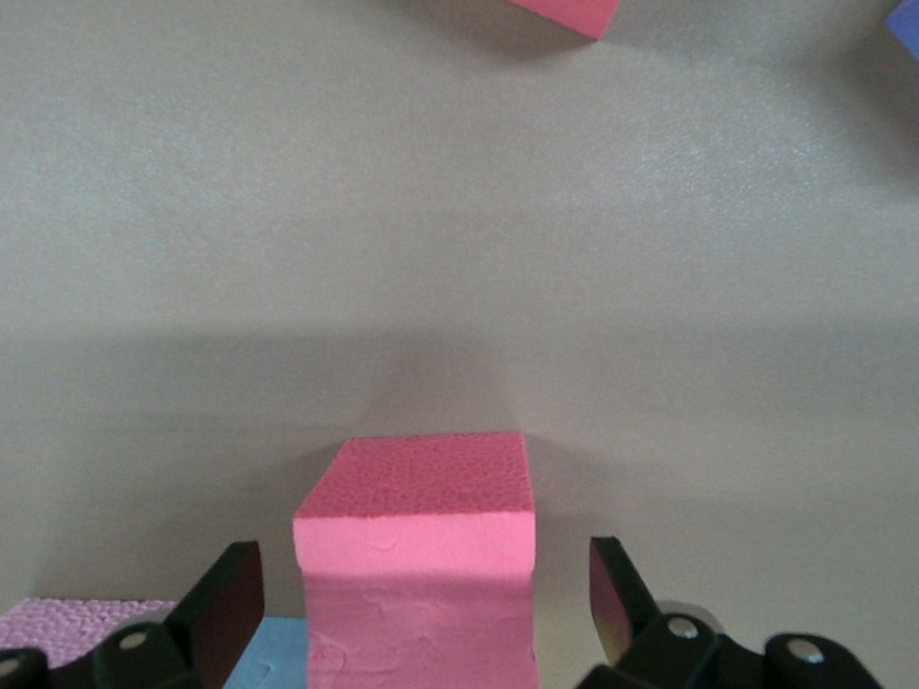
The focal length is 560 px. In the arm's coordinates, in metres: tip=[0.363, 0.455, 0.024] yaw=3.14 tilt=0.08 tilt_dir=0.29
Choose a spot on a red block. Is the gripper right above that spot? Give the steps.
Red block: at (421, 554)
Going straight down, the gripper lands at: (426, 549)
Offset right in the picture ≈ 0.004 m
Offset up in the picture ≈ 0.016 m
Picture right, in the arm's axes = (cos(yaw), sin(yaw)) = (cos(3.14), sin(3.14)) = (-1.000, 0.002)
Picture up, in the arm's axes = (-sin(yaw), cos(yaw)) = (-0.002, -1.000)
Move = offset right · picture right + offset up · picture up = 0.004 · (-1.000, 0.002) + 0.016 · (-0.002, -1.000) = (-0.004, -0.016) m
New position = tip + move = (0.363, 0.455) + (-0.004, -0.016) = (0.359, 0.439) m
Length of the move = √((-0.004)² + (-0.016)²) = 0.016 m
Lined up (within 0.02 m)? 0.016 < 0.02, so yes
